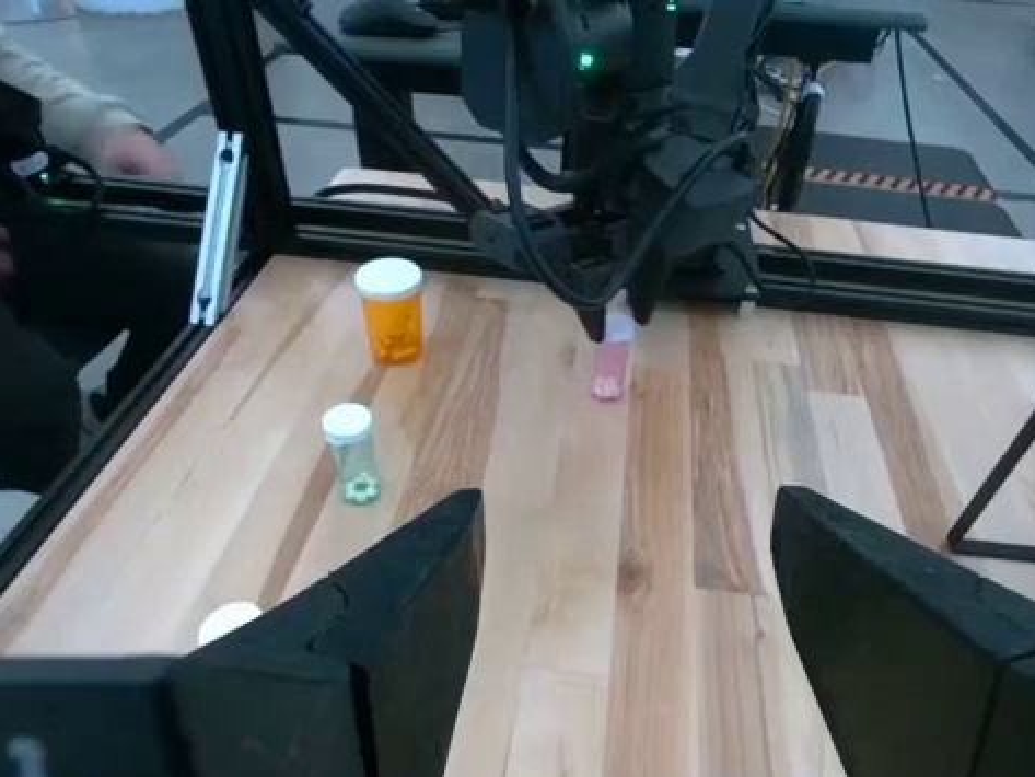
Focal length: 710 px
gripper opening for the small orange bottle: 3.9 cm.
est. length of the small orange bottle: 7.5 cm.
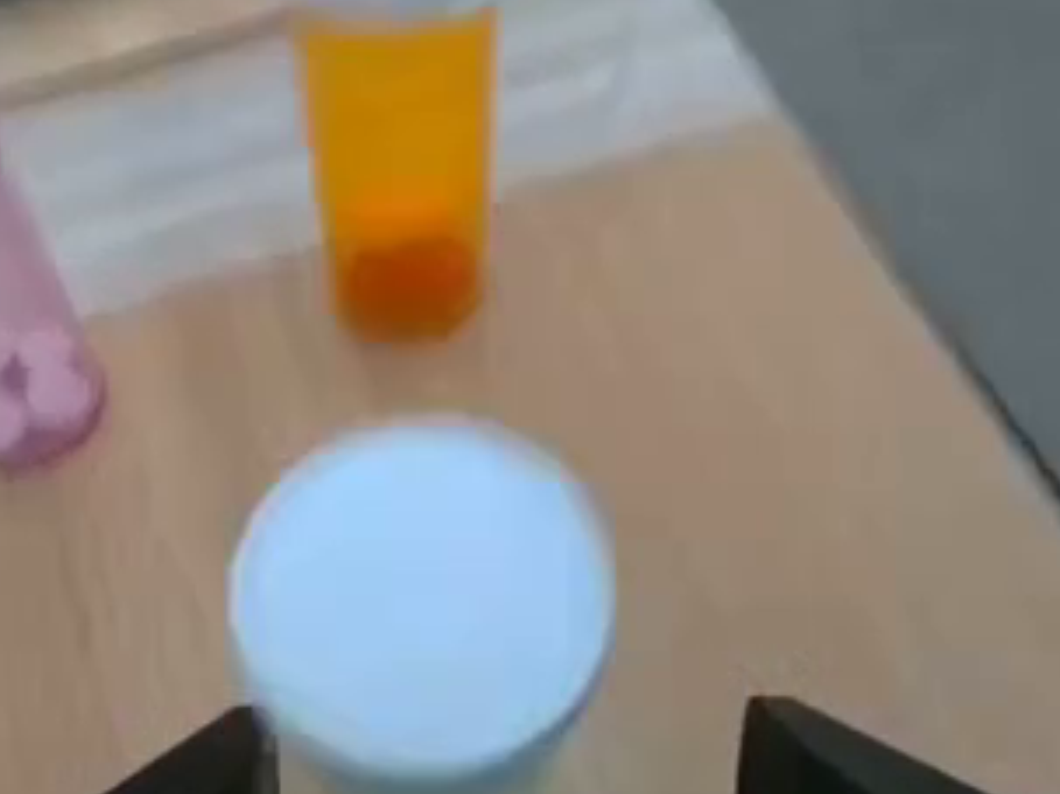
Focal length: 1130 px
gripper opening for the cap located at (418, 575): 2.5 cm.
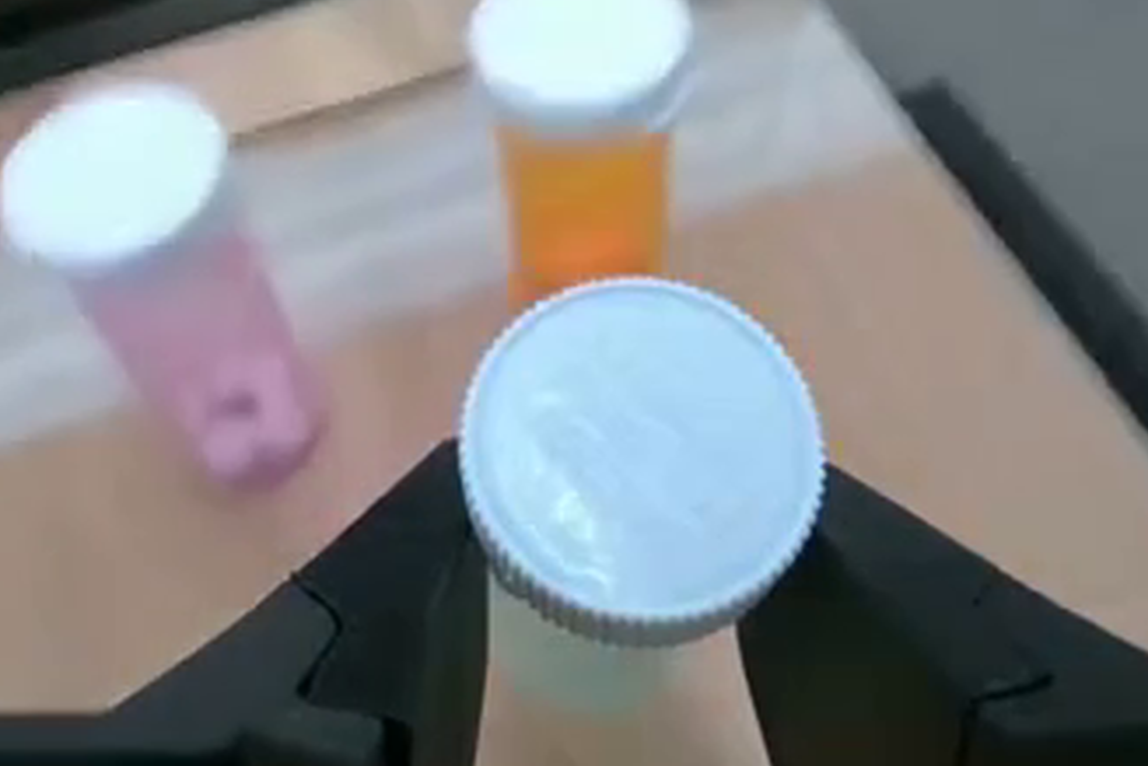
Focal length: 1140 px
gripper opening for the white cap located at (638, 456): 2.8 cm.
